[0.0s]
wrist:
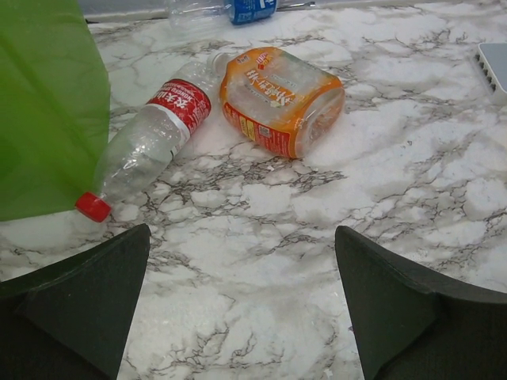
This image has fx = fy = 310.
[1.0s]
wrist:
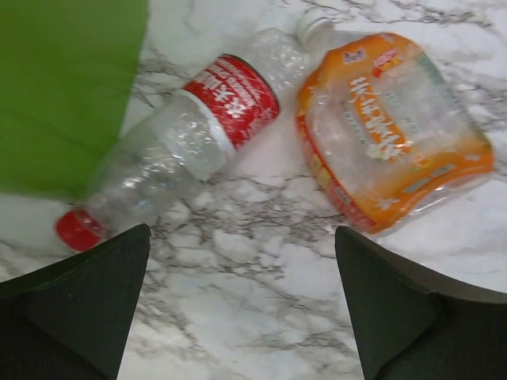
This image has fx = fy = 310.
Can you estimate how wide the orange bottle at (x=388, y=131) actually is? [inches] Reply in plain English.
To fit around the orange bottle at (x=388, y=131), the fingers should spread 4.8 inches.
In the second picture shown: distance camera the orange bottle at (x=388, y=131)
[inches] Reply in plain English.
The distance between the lens and the orange bottle at (x=388, y=131) is 9.3 inches.
